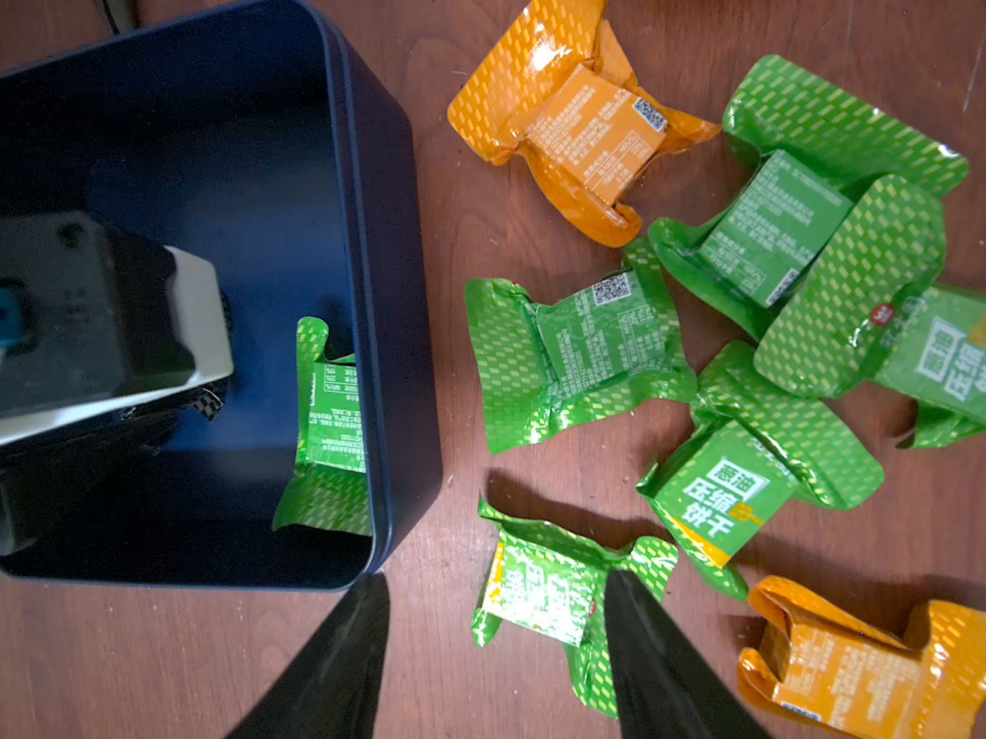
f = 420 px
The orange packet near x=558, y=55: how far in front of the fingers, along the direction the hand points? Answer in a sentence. Only counting the approach direction, the orange packet near x=558, y=55 is forward of the fingertip plane by 12.3cm.
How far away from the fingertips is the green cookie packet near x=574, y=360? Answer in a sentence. Measured at the fingertips, my distance to the green cookie packet near x=574, y=360 is 8.6cm.
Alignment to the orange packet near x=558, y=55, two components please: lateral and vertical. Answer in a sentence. To aim the arm at the orange packet near x=558, y=55, jog it 1.8cm to the right and 11.5cm up.
